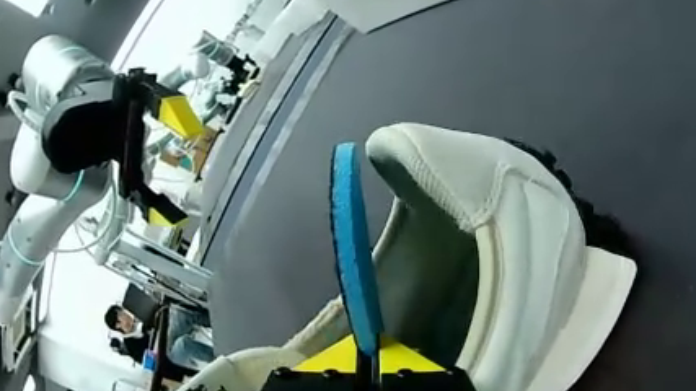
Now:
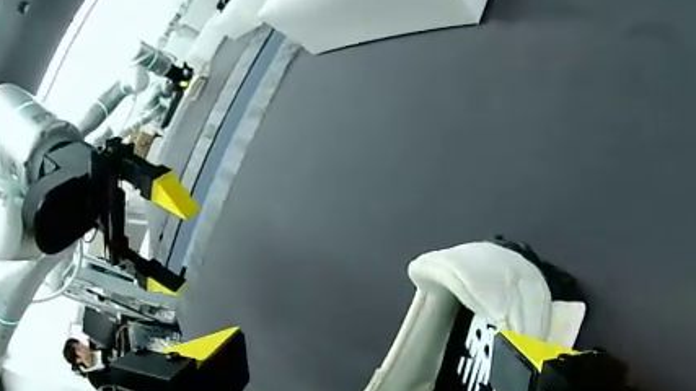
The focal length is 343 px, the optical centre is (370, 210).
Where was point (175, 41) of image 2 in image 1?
[241, 40]
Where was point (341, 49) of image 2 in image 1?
[390, 24]
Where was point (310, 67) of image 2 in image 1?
[361, 45]
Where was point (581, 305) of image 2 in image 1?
[630, 263]
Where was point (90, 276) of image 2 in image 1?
[138, 254]
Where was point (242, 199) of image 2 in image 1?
[283, 173]
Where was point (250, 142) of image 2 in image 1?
[297, 120]
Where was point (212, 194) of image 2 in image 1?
[261, 174]
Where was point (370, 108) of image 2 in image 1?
[410, 71]
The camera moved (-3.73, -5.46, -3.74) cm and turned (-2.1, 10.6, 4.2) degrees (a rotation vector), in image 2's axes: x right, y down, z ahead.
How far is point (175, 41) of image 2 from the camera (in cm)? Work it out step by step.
Match in image 1: (241, 40)
Lens distortion: too large to triangulate
Depth by eye: about 303.3 cm
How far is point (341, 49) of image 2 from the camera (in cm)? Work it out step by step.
Match in image 1: (390, 24)
Lens distortion: too large to triangulate
Depth by eye: about 54.4 cm
